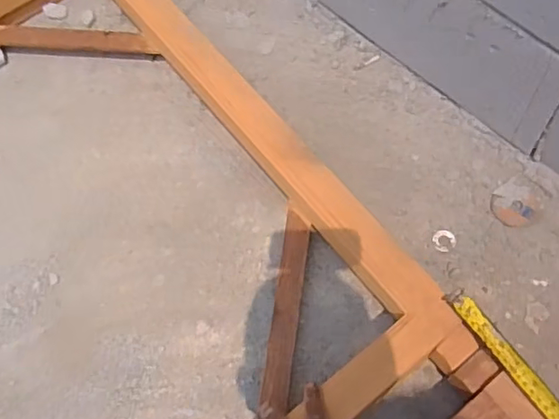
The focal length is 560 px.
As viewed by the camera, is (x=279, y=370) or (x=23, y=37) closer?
(x=279, y=370)

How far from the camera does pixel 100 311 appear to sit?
77.9cm

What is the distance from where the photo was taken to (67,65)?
0.96m

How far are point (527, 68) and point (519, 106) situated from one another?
72 mm

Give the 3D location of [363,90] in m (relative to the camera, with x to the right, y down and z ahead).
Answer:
(0.132, -0.186, 0.870)

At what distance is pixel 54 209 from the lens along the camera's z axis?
847mm

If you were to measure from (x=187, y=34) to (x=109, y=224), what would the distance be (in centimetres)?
28.9

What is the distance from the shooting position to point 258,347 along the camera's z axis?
0.74 m

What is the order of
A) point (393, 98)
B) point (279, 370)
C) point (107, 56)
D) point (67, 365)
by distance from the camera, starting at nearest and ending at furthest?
point (279, 370)
point (67, 365)
point (393, 98)
point (107, 56)

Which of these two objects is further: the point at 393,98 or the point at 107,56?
the point at 107,56

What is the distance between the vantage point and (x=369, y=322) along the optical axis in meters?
0.73

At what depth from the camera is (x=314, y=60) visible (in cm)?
90.1

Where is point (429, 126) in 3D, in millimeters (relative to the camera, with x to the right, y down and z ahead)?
(224, -125, 825)

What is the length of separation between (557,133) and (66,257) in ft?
2.25

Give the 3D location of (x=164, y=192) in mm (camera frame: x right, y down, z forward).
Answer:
(-164, -25, 841)

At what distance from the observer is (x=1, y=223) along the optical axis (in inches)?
33.62

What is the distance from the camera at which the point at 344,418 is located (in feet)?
1.94

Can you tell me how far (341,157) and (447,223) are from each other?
0.600 ft

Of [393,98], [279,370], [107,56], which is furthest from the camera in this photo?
[107,56]

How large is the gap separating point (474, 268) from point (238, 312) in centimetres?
32.1

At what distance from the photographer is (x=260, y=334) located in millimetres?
749

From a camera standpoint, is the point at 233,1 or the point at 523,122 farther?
the point at 233,1

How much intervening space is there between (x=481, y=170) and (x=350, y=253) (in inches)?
10.20
